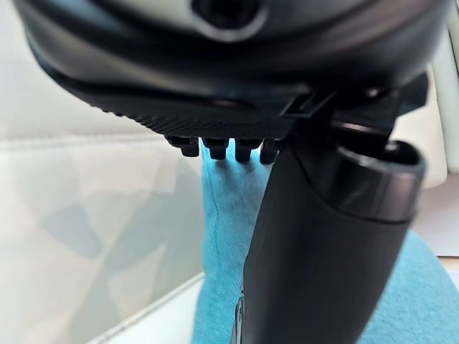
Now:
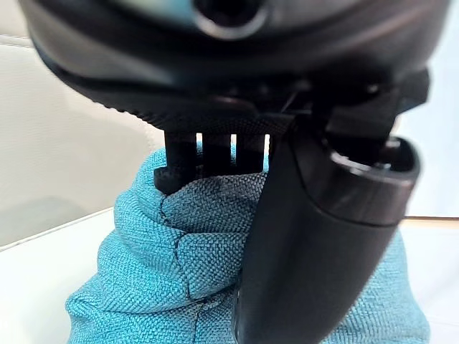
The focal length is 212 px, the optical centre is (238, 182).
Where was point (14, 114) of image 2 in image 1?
[166, 266]
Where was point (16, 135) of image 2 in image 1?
[167, 287]
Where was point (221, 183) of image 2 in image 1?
moved
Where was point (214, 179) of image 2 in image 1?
moved
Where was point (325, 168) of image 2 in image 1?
on the gripper
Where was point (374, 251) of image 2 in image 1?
on the gripper
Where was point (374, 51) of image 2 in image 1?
on the gripper
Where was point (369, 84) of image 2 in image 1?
on the gripper
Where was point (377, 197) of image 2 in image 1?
on the gripper
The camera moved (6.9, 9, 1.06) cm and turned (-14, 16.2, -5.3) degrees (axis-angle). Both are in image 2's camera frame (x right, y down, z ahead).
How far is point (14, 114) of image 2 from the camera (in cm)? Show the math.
In image 1: (166, 266)
Lens distortion: small
With the camera's turn undone = (166, 266) rotated by (14, -16.2, 5.3) degrees = (91, 208)
Parallax in y = 208 - 114 = 94 px
Pixels from centre = 208 - 182 = 26 px
Depth = (focal length * move down - pixels from centre * move ahead) / parallax = (212 * 9 - 26 * 1.06) / 94 = (1908 - 27.56) / 94 = 1880.44 / 94 = 20.0 cm
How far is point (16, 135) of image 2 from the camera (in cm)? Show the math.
In image 1: (167, 287)
Lens distortion: small
With the camera's turn undone = (167, 287) rotated by (14, -16.2, 5.3) degrees = (93, 229)
Parallax in y = 229 - 135 = 94 px
Pixels from centre = 229 - 182 = 47 px
Depth = (focal length * move down - pixels from centre * move ahead) / parallax = (212 * 9 - 47 * 1.06) / 94 = (1908 - 49.82) / 94 = 1858.18 / 94 = 19.8 cm
